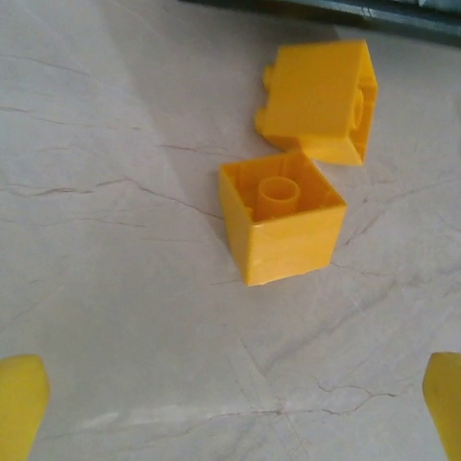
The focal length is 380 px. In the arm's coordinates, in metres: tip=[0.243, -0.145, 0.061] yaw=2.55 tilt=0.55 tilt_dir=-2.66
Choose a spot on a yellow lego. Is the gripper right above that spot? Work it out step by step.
Yellow lego: pixel (280, 223)
Going straight down, the gripper lands at: (199, 332)
Offset right in the picture ≈ 0.018 m
Offset up in the picture ≈ 0.038 m
Picture right, in the arm's axes = (cos(yaw), sin(yaw)) = (cos(2.55), sin(2.55)) = (-0.830, 0.558)
Picture up, in the arm's axes = (-sin(yaw), cos(yaw)) = (-0.558, -0.830)
Move = offset right × picture right + offset up × picture up = 0.018 × (-0.830, 0.558) + 0.038 × (-0.558, -0.830) = (-0.036, -0.021) m
Target = tip + move = (0.243, -0.145) + (-0.036, -0.021) = (0.207, -0.166) m
Distance to move = √((-0.036)² + (-0.021)²) = 0.042 m
Lined up (within 0.02 m)? 0.042 ≥ 0.02, so no
